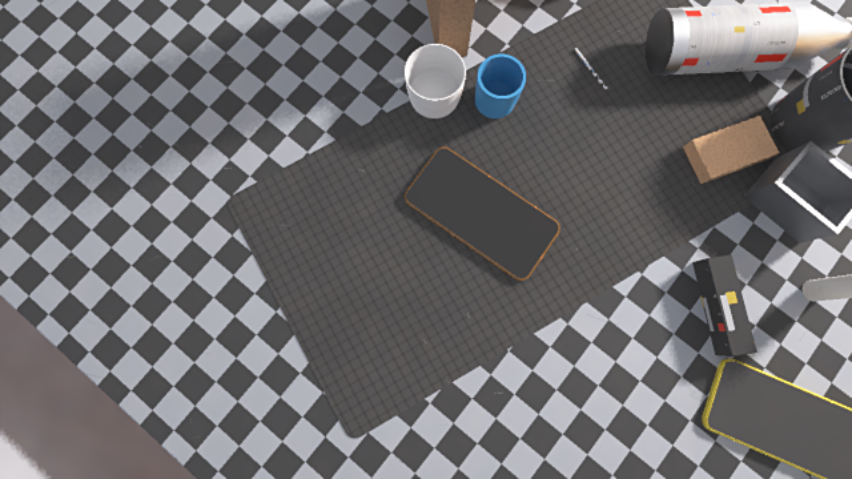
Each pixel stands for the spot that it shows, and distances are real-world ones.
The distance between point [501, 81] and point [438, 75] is 68 millimeters.
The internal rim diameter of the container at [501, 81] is 42 millimeters.
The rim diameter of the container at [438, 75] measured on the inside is 59 millimeters.
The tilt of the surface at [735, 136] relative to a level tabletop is 0 degrees.
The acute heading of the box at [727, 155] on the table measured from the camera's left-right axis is 20 degrees.
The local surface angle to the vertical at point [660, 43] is 0 degrees.
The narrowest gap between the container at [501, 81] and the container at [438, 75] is 12 millimeters.
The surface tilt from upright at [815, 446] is 90 degrees.
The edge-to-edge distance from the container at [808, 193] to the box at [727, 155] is 6 millimeters.
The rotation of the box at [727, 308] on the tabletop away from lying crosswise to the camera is 82 degrees.
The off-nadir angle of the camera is 11 degrees.
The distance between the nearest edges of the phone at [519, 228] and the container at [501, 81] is 55 millimeters.
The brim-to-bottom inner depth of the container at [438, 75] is 43 millimeters.
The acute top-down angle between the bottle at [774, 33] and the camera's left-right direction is 3 degrees.
